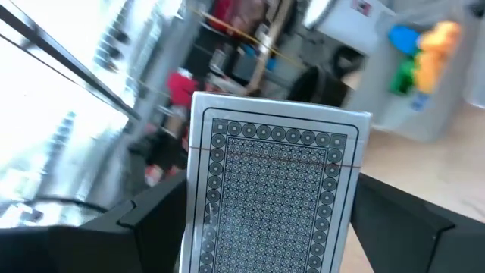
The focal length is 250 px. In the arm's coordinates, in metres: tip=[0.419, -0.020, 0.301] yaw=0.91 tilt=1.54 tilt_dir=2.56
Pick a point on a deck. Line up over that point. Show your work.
Deck: pixel (276, 192)
Going straight down, the gripper lands: right of the picture
Error right in the picture: about 0.003 m
Error up in the picture: about -0.012 m
Picture right, in the arm's axes = (cos(yaw), sin(yaw)) = (cos(0.91), sin(0.91)) = (0.614, 0.790)
Picture up, in the arm's axes = (-sin(yaw), cos(yaw)) = (-0.790, 0.614)
Move = error right * picture right + error up * picture up = 0.003 * (0.614, 0.790) + (-0.012) * (-0.790, 0.614) = (0.011, -0.005) m
New position = tip + move = (0.419, -0.020) + (0.011, -0.005) = (0.430, -0.025) m
Length of the move = sqrt(0.011^2 + (-0.005)^2) = 0.012 m
Lined up already (within 0.02 m)? 0.012 < 0.02, so yes
